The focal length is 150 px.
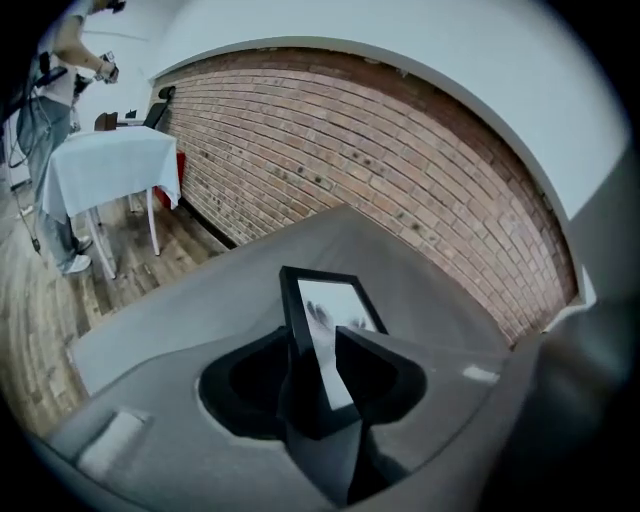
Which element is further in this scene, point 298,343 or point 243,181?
point 243,181

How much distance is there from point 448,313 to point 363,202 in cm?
55.5

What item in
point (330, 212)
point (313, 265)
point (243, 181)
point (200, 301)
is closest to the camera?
point (200, 301)

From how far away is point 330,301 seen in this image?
149 mm

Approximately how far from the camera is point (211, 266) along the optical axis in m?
0.141

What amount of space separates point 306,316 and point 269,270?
0.242 ft

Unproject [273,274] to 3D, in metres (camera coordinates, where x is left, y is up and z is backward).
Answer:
(0.053, -0.024, -0.173)

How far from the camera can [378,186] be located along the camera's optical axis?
0.619 m

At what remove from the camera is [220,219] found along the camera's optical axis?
3.599 ft

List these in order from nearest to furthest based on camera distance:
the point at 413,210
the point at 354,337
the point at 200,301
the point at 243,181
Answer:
the point at 354,337, the point at 200,301, the point at 413,210, the point at 243,181

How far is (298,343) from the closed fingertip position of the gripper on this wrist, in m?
0.031

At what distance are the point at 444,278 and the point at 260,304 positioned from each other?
74.2cm

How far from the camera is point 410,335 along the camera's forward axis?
192 millimetres

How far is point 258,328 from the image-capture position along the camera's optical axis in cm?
11.9

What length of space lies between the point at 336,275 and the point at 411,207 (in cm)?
60.8

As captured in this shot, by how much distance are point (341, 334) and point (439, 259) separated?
2.610 feet

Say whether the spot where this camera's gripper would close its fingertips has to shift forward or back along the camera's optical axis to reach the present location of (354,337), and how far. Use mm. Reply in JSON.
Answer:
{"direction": "back", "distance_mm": 30}

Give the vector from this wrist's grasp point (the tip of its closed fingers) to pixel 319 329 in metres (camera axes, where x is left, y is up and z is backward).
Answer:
(0.007, -0.013, -0.015)

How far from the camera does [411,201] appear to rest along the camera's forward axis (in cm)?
59.0

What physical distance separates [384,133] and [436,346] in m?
0.759

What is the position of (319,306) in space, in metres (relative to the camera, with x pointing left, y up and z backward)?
(-0.001, -0.051, -0.143)

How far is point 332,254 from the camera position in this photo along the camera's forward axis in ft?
0.876

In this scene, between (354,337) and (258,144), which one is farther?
(258,144)

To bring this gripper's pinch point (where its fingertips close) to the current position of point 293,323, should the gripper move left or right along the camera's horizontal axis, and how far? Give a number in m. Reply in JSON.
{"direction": "left", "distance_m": 0.030}

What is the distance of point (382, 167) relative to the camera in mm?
582

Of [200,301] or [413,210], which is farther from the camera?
[413,210]

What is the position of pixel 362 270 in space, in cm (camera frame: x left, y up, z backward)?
(-8.2, -3.0, -27.3)
